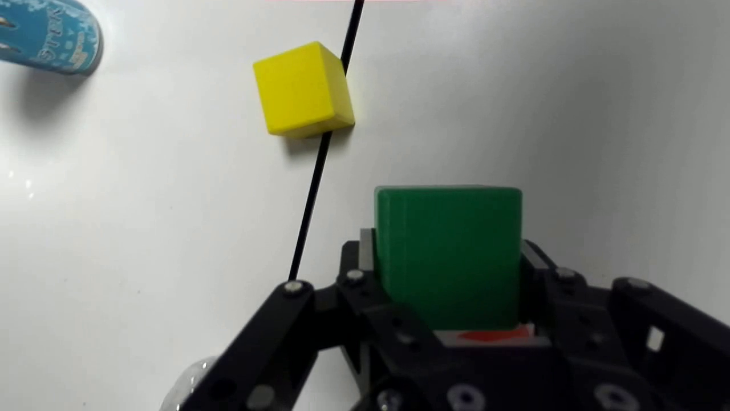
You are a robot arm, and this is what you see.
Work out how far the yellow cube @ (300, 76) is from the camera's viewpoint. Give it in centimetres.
It's 25.1 centimetres away.
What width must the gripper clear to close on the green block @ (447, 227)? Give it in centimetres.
My estimate is 4.9 centimetres.
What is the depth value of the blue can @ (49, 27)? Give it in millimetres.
Roughly 293 millimetres.
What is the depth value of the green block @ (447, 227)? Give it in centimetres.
Its depth is about 13.5 centimetres.
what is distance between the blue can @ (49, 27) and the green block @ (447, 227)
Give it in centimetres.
Straight line: 33.7 centimetres.
